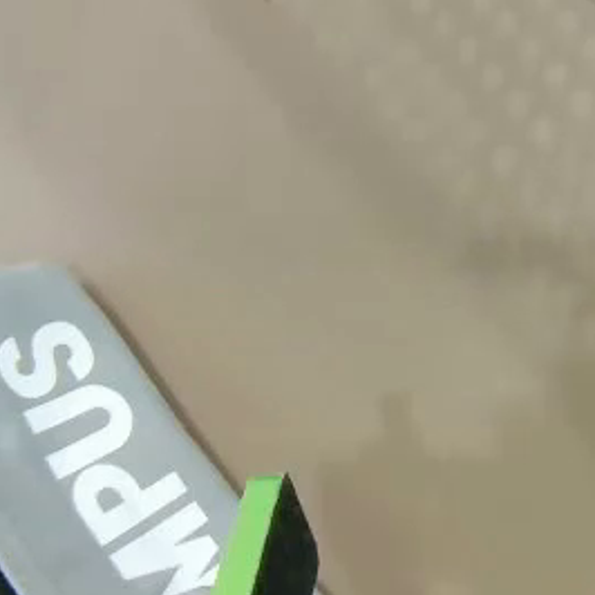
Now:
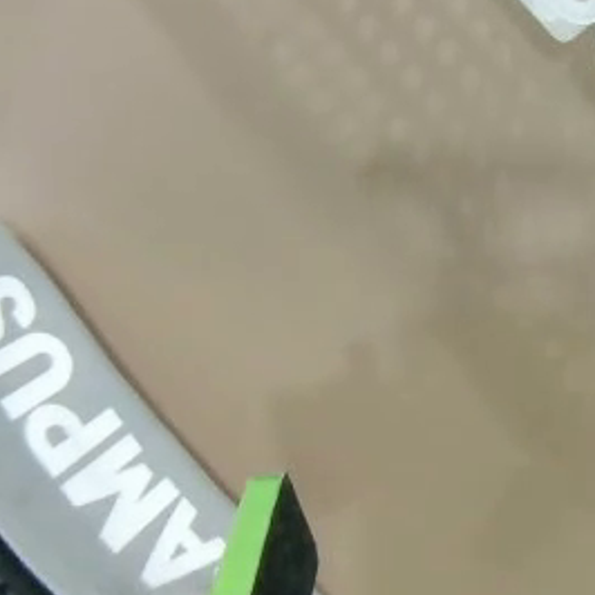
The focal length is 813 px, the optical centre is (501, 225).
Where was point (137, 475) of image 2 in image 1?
[201, 548]
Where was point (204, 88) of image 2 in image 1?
[287, 120]
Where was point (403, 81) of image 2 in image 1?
[509, 109]
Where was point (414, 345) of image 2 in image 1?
[522, 409]
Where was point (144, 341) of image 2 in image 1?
[216, 399]
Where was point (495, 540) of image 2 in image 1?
out of view
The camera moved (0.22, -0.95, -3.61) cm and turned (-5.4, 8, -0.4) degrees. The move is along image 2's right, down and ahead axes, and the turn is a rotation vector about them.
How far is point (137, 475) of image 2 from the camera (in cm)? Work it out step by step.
In image 1: (201, 548)
Lens distortion: too large to triangulate
Depth ≈ 25.3 cm
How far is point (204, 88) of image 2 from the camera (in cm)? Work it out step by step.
In image 1: (287, 120)
Lens distortion: too large to triangulate
Depth ≈ 28.1 cm
